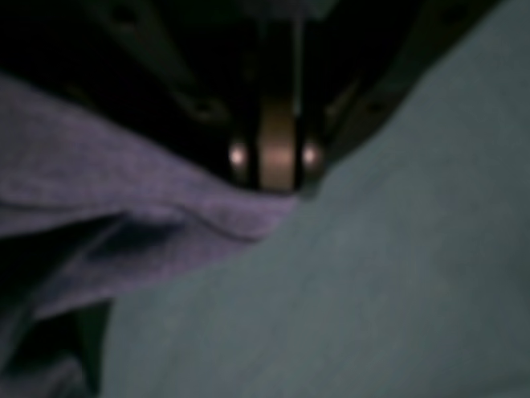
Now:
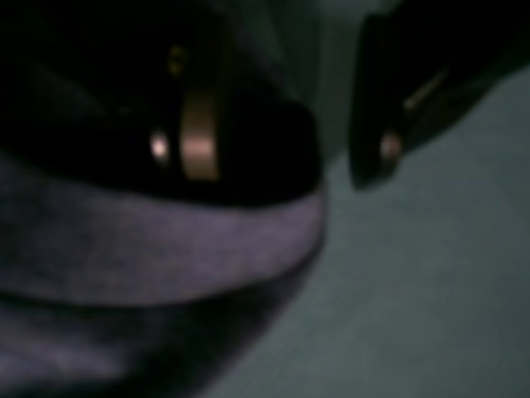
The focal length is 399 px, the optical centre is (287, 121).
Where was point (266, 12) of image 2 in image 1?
out of view
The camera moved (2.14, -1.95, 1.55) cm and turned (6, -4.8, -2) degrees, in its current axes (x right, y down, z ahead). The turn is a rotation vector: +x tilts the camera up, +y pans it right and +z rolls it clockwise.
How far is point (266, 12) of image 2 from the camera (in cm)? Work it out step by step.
Match in image 1: out of view, so can't triangulate
Depth by eye ≈ 14.2 cm
